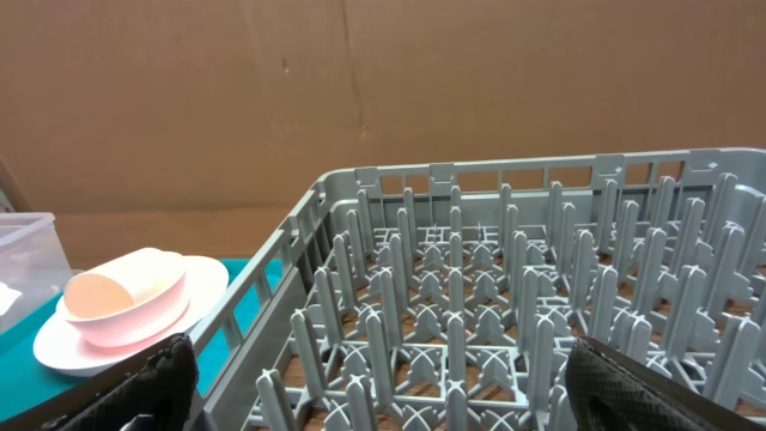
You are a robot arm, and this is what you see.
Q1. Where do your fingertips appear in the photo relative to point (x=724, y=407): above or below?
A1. above

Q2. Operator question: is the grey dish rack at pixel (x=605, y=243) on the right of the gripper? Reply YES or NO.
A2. YES

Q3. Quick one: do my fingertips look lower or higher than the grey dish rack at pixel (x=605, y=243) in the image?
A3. lower

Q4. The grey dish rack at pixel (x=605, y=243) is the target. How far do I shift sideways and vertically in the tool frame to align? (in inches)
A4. 9.7 to the right, then 5.3 down

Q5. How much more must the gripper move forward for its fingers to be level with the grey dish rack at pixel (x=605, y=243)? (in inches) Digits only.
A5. 12.0

